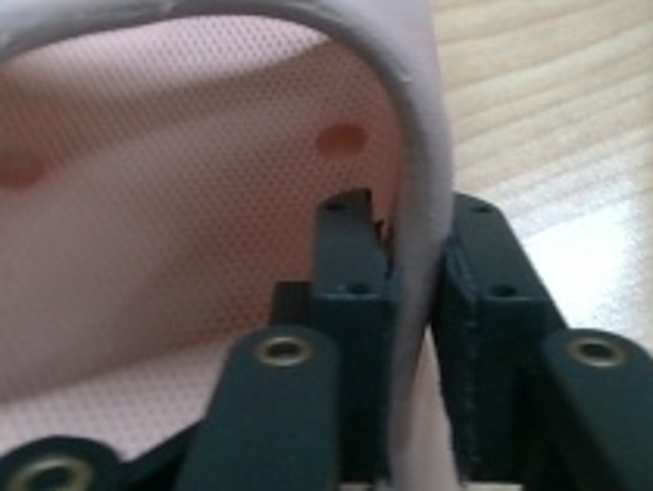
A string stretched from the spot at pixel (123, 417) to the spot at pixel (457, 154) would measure 10 centimeters.
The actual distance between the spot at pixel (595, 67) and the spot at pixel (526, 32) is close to 2 centimeters.
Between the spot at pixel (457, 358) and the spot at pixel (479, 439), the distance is 1 centimeter.
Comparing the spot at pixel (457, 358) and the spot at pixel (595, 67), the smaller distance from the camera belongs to the spot at pixel (457, 358).
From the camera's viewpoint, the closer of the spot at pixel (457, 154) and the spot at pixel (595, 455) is the spot at pixel (595, 455).
